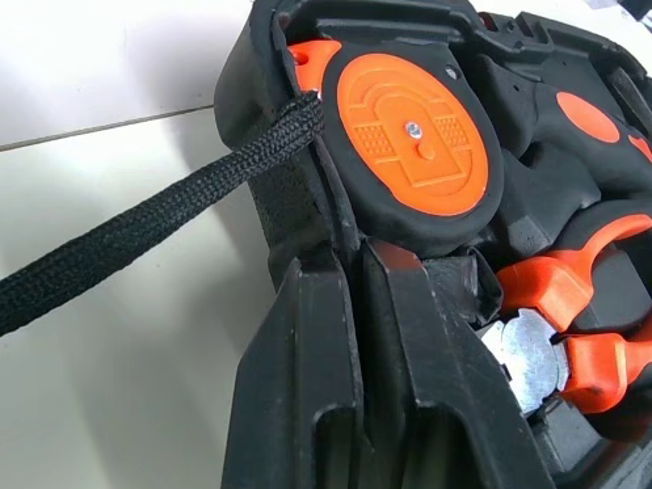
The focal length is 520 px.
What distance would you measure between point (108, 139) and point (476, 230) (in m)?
0.099

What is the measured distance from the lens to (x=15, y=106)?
0.126 m

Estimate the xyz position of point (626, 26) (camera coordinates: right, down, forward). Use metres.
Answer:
(0.293, -0.213, 0.506)

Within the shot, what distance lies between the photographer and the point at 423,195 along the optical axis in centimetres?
11.1

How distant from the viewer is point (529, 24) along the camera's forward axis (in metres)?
0.179

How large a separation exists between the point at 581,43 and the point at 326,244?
0.164m

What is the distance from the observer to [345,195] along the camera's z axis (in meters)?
0.098

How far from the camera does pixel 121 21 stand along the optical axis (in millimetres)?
157

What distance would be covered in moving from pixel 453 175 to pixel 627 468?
0.238 feet

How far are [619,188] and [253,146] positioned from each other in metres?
0.131

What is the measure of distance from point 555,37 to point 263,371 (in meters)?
0.179

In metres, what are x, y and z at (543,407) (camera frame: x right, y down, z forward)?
(0.046, 0.034, 0.111)

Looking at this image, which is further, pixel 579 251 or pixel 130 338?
pixel 579 251

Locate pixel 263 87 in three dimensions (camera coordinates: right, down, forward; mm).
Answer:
(-13, -32, 105)

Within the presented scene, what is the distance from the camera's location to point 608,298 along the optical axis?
139 millimetres

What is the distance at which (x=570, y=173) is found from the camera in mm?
152

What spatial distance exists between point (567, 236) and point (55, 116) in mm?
139

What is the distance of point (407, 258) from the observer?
87mm

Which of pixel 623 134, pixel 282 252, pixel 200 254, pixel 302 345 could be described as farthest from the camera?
pixel 623 134

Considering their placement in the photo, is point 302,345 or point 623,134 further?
point 623,134

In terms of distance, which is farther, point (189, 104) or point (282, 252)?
point (189, 104)

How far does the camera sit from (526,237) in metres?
0.132

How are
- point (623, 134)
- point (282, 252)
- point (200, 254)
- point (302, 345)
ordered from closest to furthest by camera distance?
point (302, 345), point (282, 252), point (200, 254), point (623, 134)
